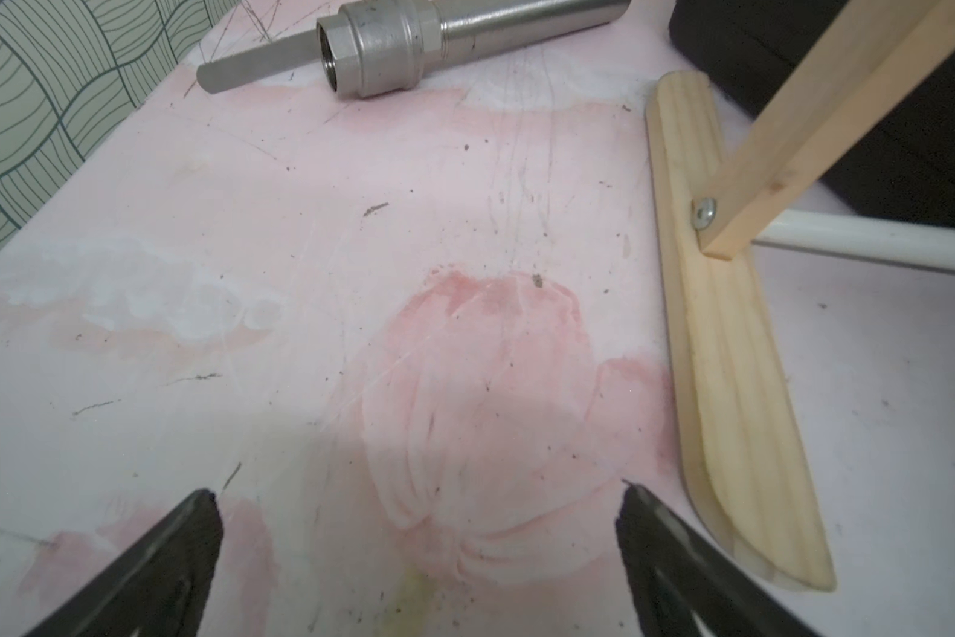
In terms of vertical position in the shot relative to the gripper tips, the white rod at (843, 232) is further up.
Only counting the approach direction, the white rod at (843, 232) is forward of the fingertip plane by 8.1 centimetres.
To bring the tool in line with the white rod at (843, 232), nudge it right.
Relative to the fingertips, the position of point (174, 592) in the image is lower.
